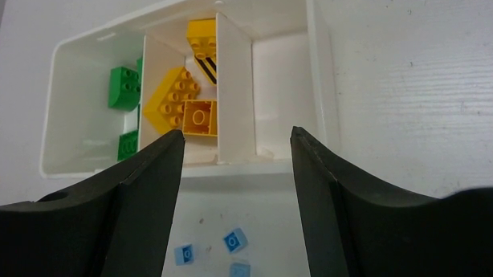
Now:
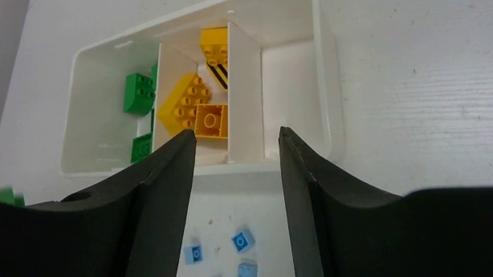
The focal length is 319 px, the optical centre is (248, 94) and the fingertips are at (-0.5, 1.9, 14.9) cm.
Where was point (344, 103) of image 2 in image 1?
[339, 97]
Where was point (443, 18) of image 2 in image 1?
[442, 8]
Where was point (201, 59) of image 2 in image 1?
[189, 52]
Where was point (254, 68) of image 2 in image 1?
[245, 62]
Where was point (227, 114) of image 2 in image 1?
[216, 110]
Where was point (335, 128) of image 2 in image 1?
[330, 125]
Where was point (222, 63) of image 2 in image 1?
[211, 56]
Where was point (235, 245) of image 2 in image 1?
[226, 245]
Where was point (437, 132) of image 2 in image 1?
[436, 127]
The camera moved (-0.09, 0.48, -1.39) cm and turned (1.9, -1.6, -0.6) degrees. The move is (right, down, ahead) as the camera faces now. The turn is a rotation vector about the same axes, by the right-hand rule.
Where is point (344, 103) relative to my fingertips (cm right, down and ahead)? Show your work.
Same point in image 1: (339, 97)
Lens distortion: small
With the camera's turn undone = (339, 97) rotated by (-1.9, 1.6, 0.6) degrees = (349, 109)
Disparity in y = 109 - 103 = 6 px, too small to triangulate
Estimated depth ~ 28.3 cm
Right of the camera = (x - centre x) * depth / focal length = (344 - 248) * 28.3 / 319 = 8.5 cm
Down from the camera = (y - centre y) * depth / focal length = (103 - 94) * 28.3 / 319 = 0.8 cm
From the fingertips = (right, down, depth) - fingertips = (8.5, 0.8, 28.3) - (-0.5, 1.9, 14.9) = (9.0, -1.1, 13.4) cm
Is that point where the fingertips would close? no
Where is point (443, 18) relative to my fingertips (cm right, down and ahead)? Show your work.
Same point in image 1: (442, 8)
Lens distortion: small, but the shift is too small to rely on once the turn is undone
Estimated depth ~ 25.8 cm
Right of the camera ~ 16.1 cm
Down from the camera ~ -6.2 cm
From the fingertips = (right, down, depth) - fingertips = (16.1, -6.2, 25.8) - (-0.5, 1.9, 14.9) = (16.6, -8.1, 10.9) cm
Is that point where the fingertips would close? no
